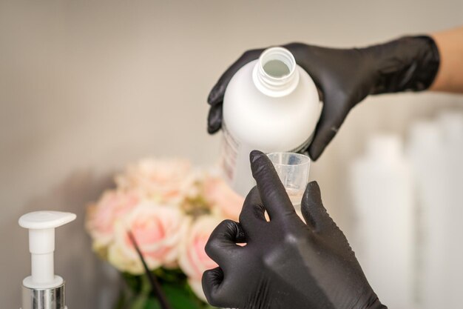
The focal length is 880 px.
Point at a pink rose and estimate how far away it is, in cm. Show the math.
Position in the image: (197, 251)
Edge pixels: (191, 288), (203, 216)
Size in pixels = √((203 - 191)² + (288 - 216)²) = 73 px
Actual size ≈ 7.3 cm
Depth = focal length × actual size / size in pixels = 880 × 7.3 / 73 = 88.0 cm
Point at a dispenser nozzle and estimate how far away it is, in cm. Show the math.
Position in the image: (43, 246)
Edge pixels: (40, 287), (46, 211)
Size in pixels = √((46 - 40)² + (287 - 211)²) = 76 px
Actual size ≈ 5.7 cm
Depth = focal length × actual size / size in pixels = 880 × 5.7 / 76 = 66.0 cm
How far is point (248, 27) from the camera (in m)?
1.09
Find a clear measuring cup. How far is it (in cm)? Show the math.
Position in the image: (292, 174)
Edge pixels: (285, 153), (299, 211)
Size in pixels = √((299 - 285)² + (211 - 153)²) = 60 px
Actual size ≈ 4.6 cm
Depth = focal length × actual size / size in pixels = 880 × 4.6 / 60 = 67.5 cm
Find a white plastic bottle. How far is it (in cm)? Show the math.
Position in the image: (266, 113)
Edge pixels: (231, 185), (293, 56)
Size in pixels = √((293 - 231)² + (185 - 56)²) = 143 px
Actual size ≈ 11.1 cm
Depth = focal length × actual size / size in pixels = 880 × 11.1 / 143 = 68.3 cm
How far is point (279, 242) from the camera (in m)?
0.62
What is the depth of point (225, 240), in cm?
63.5
